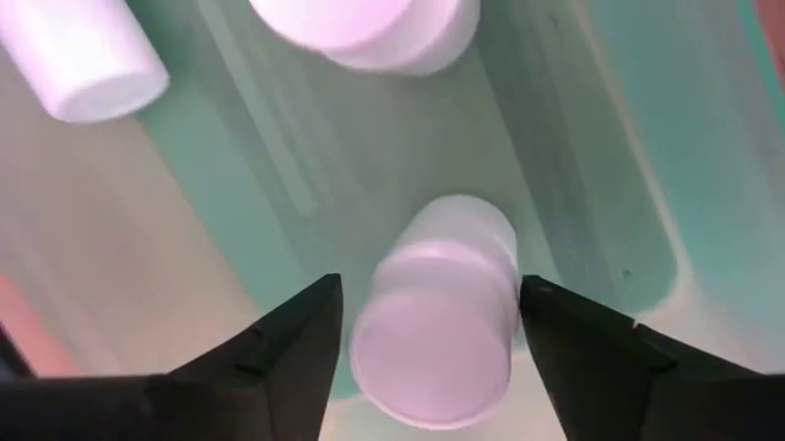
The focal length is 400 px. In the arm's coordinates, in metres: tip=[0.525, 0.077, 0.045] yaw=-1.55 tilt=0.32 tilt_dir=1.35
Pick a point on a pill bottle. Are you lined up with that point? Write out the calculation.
Pill bottle: at (437, 311)
Where the gripper would land: (439, 288)
Offset right in the image ≈ 0.005 m
Offset up in the image ≈ 0.009 m, after correcting for the viewing angle (in raw pixels, the point is below the landing spot)
Image right, in the arm's axes = (cos(yaw), sin(yaw)) = (cos(-1.55), sin(-1.55)) = (0.021, -1.000)
Image up, in the arm's axes = (-sin(yaw), cos(yaw)) = (1.000, 0.021)
Move = offset right * image right + offset up * image up = 0.005 * (0.021, -1.000) + 0.009 * (1.000, 0.021) = (0.009, -0.005) m
New position = tip + move = (0.525, 0.077) + (0.009, -0.005) = (0.534, 0.072) m
Distance to move = sqrt(0.009^2 + (-0.005)^2) = 0.010 m
Lined up (within 0.02 m)? 0.010 < 0.02, so yes
